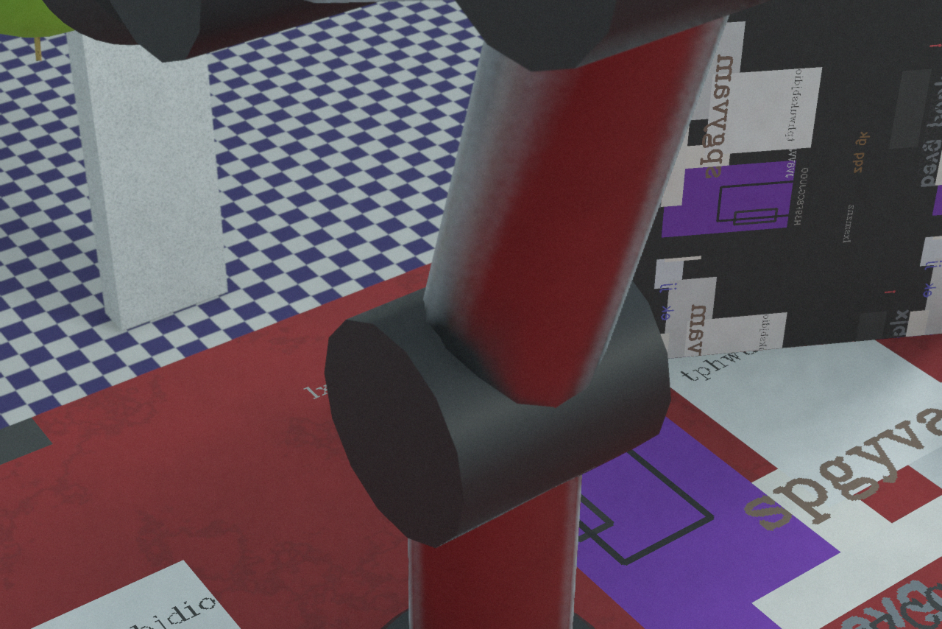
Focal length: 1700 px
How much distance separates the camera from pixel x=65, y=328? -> 91 inches
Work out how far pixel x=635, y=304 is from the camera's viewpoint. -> 20 inches
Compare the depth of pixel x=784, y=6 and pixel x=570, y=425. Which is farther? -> pixel x=784, y=6
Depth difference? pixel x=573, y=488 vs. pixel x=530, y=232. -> 4 inches
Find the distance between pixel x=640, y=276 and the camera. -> 31 inches
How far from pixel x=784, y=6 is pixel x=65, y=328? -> 68 inches
